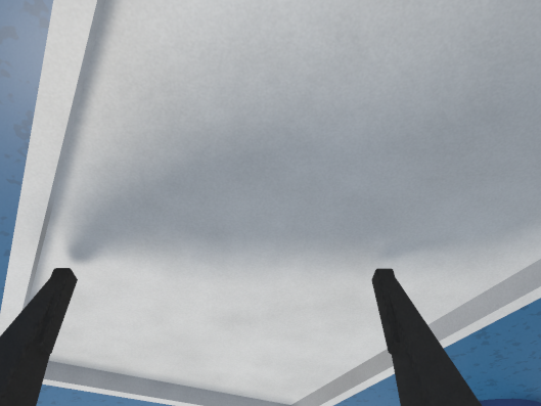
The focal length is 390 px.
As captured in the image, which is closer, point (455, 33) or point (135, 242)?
point (455, 33)

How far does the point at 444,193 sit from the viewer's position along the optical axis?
11.8cm

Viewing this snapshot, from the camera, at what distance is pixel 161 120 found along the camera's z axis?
0.10 metres

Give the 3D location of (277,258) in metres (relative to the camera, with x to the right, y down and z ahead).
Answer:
(0.002, 0.019, 0.137)

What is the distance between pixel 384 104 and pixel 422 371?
69mm

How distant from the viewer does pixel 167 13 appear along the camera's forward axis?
79 mm

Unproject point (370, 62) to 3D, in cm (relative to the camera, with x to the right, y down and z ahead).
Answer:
(2.2, -3.1, 8.9)

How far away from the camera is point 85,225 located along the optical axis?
12.2 cm

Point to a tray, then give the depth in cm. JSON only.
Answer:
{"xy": [296, 170], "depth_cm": 10.9}

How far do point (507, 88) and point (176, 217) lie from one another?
9.4cm

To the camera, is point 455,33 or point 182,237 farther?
point 182,237

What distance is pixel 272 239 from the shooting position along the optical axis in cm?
13.0

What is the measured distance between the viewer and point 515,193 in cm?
11.9

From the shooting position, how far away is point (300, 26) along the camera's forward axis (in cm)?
8.2

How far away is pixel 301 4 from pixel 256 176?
4.6 centimetres

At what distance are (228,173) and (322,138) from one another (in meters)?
0.03

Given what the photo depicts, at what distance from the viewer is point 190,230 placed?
0.411 feet
